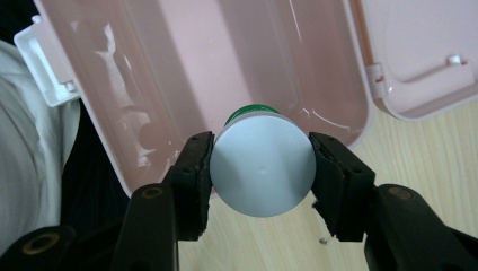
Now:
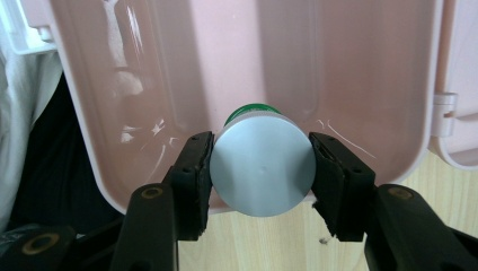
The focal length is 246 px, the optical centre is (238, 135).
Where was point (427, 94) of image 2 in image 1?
[359, 67]
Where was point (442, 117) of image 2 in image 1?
[375, 83]
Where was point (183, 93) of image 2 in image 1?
[181, 113]
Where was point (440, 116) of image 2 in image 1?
[373, 82]
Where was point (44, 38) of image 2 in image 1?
[70, 90]
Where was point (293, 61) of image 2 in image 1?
[269, 66]
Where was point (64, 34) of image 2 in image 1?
[82, 83]
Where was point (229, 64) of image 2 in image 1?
[215, 81]
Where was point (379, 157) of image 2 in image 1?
[344, 126]
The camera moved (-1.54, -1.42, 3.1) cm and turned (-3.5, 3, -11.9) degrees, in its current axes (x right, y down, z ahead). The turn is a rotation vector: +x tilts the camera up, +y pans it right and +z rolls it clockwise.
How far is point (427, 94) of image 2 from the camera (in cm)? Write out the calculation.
In image 1: (359, 67)
Lens distortion: small
Corrected for the turn = (359, 67) rotated by (3.5, -3, 11.9) degrees = (358, 78)
Disparity in x = 358 - 427 = -69 px
Pixels from centre = 358 - 238 = 120 px
Depth = (focal length * move right - pixels from centre * move ahead) / disparity = (246 * (-1.54) - 120 * 3.1) / (-69) = (-378.84 - 372) / (-69) = -750.84 / (-69) = 10.9 cm
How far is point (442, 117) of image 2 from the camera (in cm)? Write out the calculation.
In image 1: (375, 83)
Lens distortion: small
Corrected for the turn = (375, 83) rotated by (3.5, -3, 11.9) degrees = (369, 97)
Disparity in x = 369 - 442 = -73 px
Pixels from centre = 369 - 238 = 131 px
Depth = (focal length * move right - pixels from centre * move ahead) / disparity = (246 * (-1.54) - 131 * 3.1) / (-73) = (-378.84 - 406.1) / (-73) = -784.94 / (-73) = 10.8 cm
